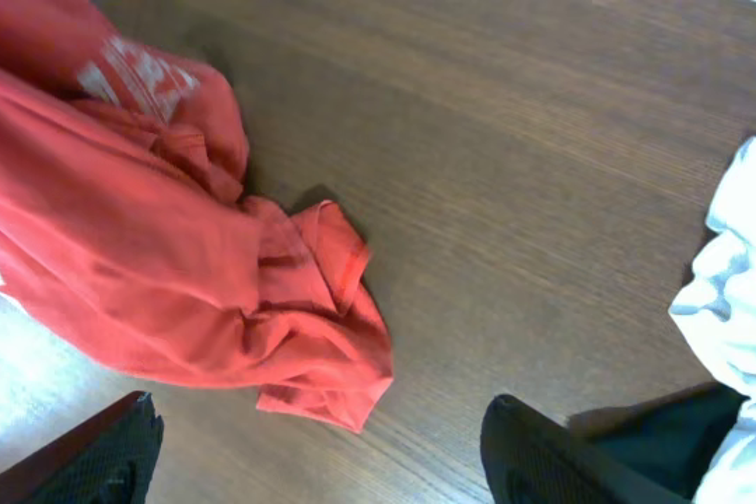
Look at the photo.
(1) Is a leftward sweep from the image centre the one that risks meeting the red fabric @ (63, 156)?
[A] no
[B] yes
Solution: [B]
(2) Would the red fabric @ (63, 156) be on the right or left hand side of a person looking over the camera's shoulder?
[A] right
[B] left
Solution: [B]
